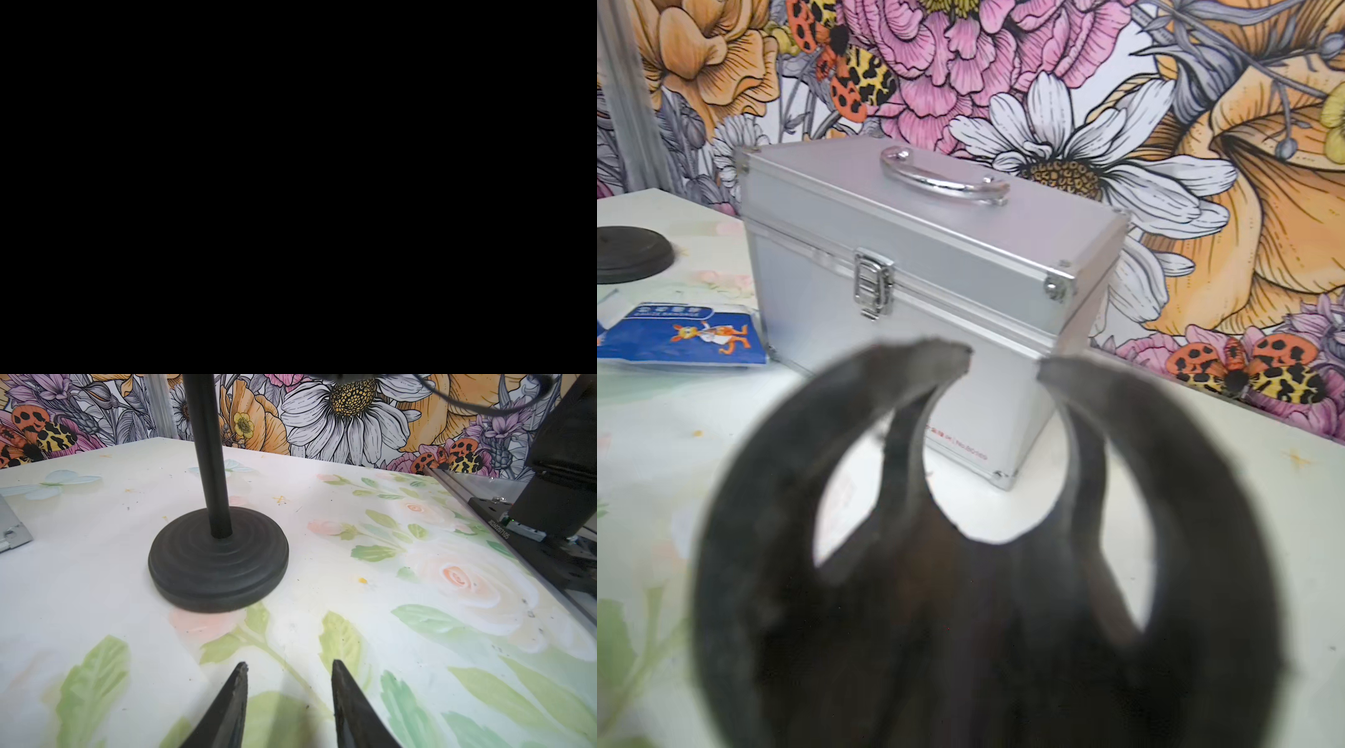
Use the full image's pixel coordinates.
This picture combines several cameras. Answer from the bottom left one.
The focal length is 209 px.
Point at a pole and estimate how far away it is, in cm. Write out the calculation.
Location: (211, 454)
Opposite edges: (196, 456), (222, 453)
Size in the image = sqrt((222 - 196)**2 + (456 - 453)**2) = 26 px
Actual size ~ 1.7 cm
Depth = focal length * actual size / size in the image = 209 * 1.7 / 26 = 13.7 cm
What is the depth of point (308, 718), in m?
0.10
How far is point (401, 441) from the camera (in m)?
0.51
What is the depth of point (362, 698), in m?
0.07
